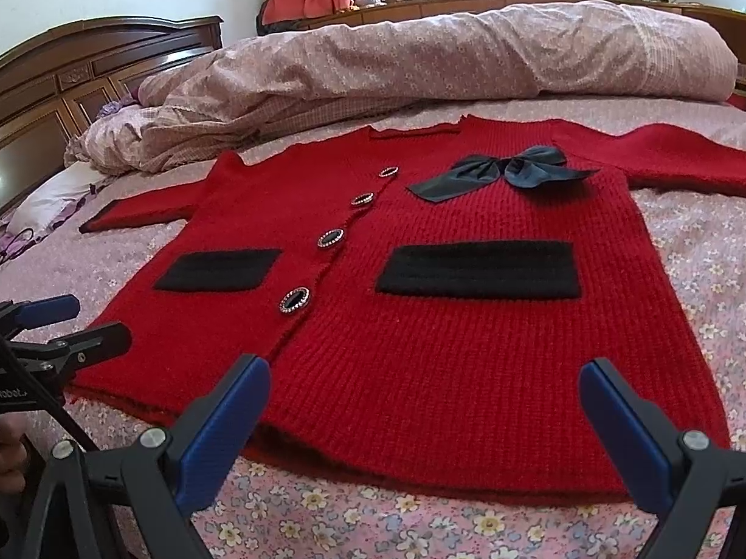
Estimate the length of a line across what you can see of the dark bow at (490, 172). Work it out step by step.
Actual size ≈ 15.0 cm
Endpoints: (410, 185), (566, 161)
Size in pixels = √((566 − 410)² + (185 − 161)²) = 158 px
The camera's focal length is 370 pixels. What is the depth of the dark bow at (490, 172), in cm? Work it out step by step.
Depth = focal length × actual size / size in pixels = 370 × 15.0 / 158 = 35.1 cm
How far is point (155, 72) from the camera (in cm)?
131.3
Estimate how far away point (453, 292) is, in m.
0.209
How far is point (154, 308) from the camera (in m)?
0.238
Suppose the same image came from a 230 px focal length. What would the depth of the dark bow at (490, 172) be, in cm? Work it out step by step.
Depth = focal length × actual size / size in pixels = 230 × 15.0 / 158 = 21.8 cm
